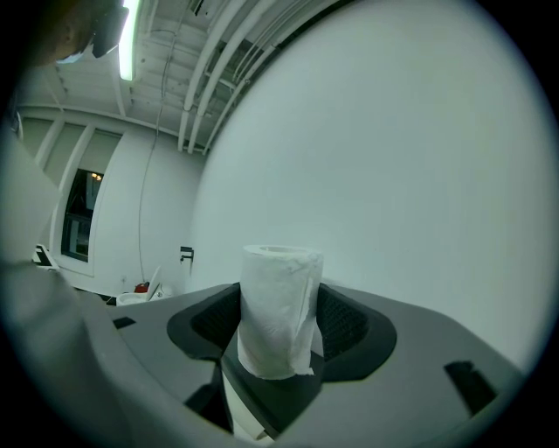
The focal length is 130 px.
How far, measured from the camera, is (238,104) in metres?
1.003

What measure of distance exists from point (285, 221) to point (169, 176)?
2298mm

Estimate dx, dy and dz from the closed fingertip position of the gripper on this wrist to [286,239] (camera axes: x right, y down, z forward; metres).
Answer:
(0.017, -0.027, 0.083)

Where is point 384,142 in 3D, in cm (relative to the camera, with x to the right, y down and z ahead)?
(11.1, -8.4, 10.5)

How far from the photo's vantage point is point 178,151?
5.503ft

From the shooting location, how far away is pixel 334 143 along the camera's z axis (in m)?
0.154

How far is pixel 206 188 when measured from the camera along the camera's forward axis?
96.5 centimetres

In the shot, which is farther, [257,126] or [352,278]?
[257,126]

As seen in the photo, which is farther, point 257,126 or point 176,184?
point 176,184

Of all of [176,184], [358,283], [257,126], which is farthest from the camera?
[176,184]

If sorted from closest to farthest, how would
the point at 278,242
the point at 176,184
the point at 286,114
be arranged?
the point at 278,242, the point at 286,114, the point at 176,184

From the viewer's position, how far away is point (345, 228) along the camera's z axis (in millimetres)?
128

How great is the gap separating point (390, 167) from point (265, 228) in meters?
0.201

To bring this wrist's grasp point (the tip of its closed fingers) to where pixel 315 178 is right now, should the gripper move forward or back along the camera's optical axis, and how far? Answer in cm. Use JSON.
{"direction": "forward", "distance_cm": 6.3}

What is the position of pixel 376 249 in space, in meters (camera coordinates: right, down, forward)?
(0.087, 0.025, 0.101)

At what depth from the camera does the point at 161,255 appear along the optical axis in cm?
145.2

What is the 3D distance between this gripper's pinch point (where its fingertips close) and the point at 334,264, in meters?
0.069

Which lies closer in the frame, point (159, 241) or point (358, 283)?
point (358, 283)

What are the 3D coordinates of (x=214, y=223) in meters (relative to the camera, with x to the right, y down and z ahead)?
(-0.278, 0.009, 0.524)

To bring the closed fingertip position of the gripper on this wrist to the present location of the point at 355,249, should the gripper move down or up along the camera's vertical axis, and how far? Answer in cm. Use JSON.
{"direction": "up", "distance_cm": 2.6}

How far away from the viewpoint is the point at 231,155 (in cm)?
55.5

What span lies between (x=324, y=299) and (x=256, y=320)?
0.050 metres

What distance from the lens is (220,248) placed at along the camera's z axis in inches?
15.86

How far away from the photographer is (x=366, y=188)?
0.385ft

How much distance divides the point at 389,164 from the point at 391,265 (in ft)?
0.312

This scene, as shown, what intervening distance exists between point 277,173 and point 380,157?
17.3 centimetres

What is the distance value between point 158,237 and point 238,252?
78.27 inches
